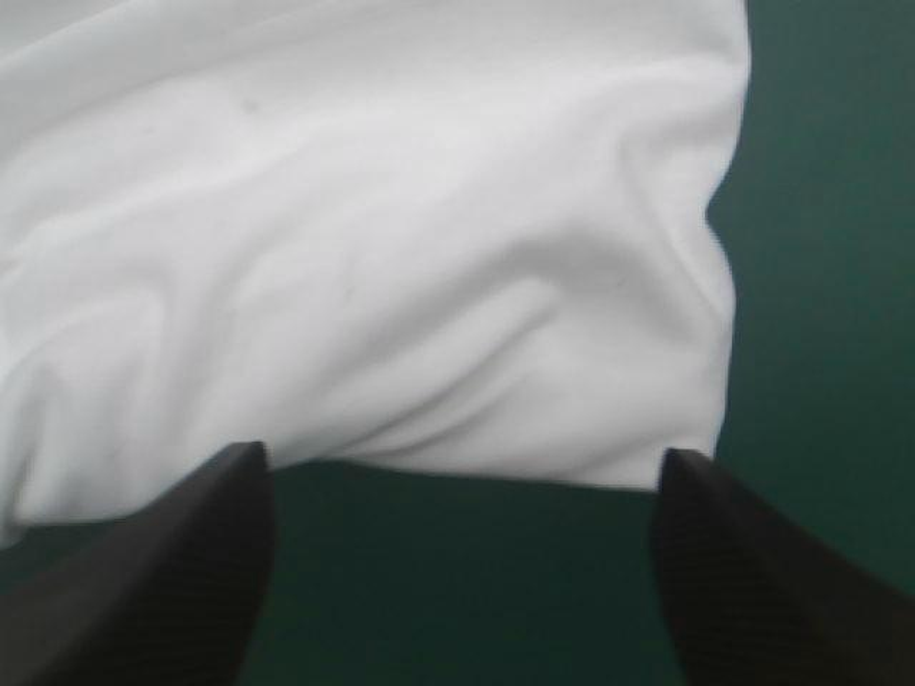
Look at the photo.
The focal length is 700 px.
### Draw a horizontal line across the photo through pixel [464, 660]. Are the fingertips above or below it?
above

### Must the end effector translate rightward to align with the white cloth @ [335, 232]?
no

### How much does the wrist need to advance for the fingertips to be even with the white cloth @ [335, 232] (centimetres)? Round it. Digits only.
8

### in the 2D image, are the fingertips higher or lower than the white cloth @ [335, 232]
lower

